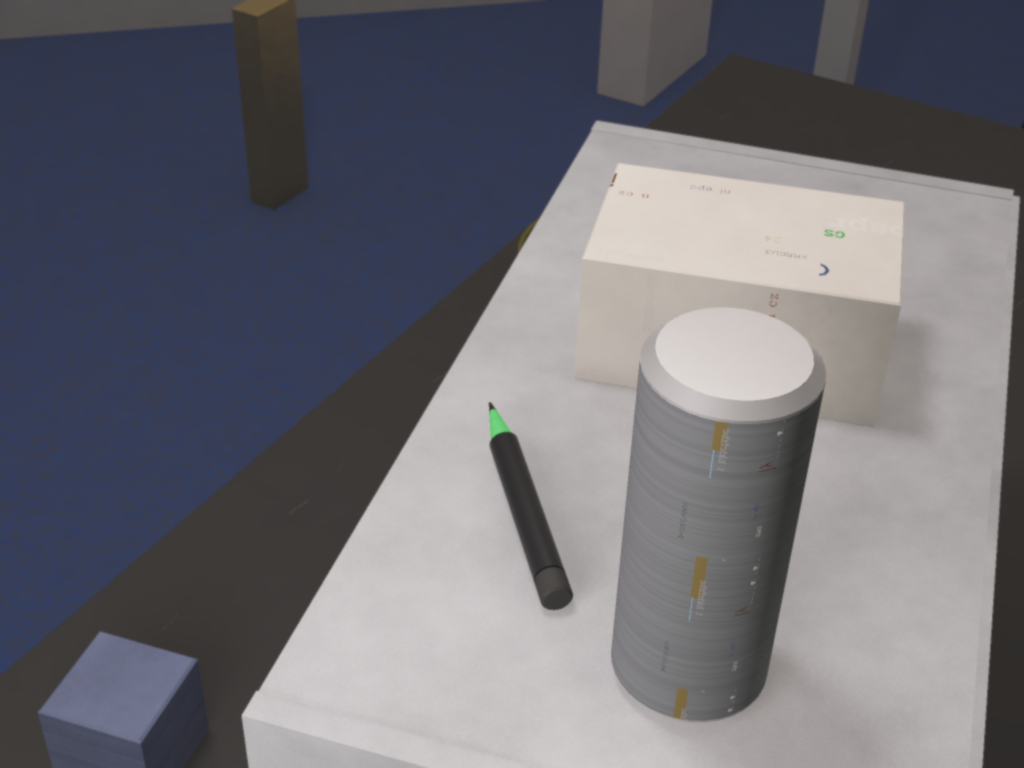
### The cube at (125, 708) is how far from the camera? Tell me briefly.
The cube at (125, 708) sits about 26.7 in away.

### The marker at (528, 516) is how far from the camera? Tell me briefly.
The marker at (528, 516) sits about 20.9 in away.

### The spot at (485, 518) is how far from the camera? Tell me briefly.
The spot at (485, 518) sits about 21.5 in away.

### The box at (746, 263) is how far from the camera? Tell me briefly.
The box at (746, 263) sits about 22.8 in away.

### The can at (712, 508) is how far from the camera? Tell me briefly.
The can at (712, 508) sits about 16.1 in away.

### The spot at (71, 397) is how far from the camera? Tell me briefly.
The spot at (71, 397) sits about 97.7 in away.

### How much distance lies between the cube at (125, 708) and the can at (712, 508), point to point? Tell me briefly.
My estimate is 15.0 in.

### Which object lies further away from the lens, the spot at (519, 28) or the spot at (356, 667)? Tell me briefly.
The more distant is the spot at (519, 28).

